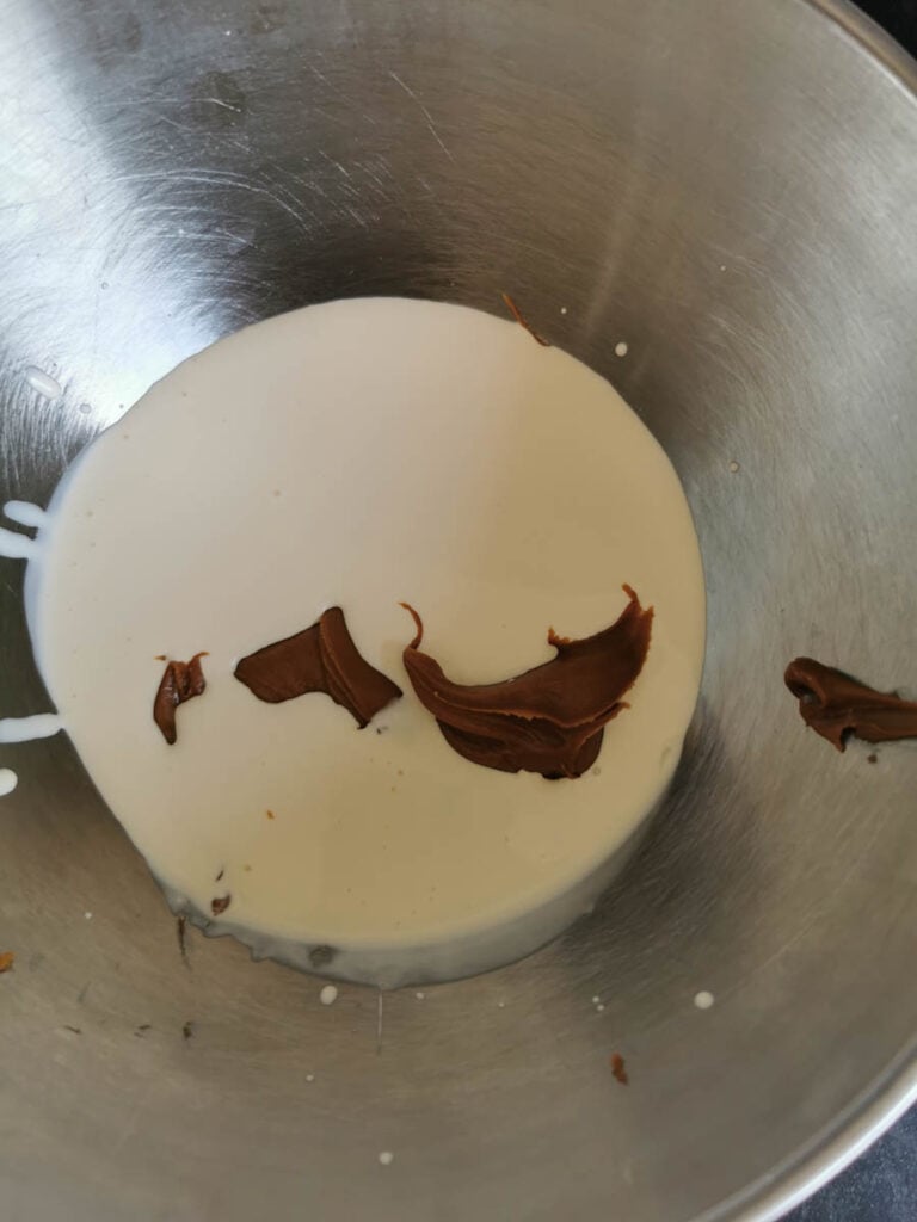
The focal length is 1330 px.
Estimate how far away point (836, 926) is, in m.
0.26
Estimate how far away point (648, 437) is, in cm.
30.8
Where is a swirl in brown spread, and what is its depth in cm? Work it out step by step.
Position in the image: (540, 701)
Edge pixels: (439, 727), (640, 671)
Size in pixels = √((640 - 439)² + (727 - 671)²) = 209 px
Actual size ≈ 4.5 cm
Distance = focal length · actual size / size in pixels = 1330 · 4.5 / 209 = 28.6 cm
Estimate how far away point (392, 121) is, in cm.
30.2
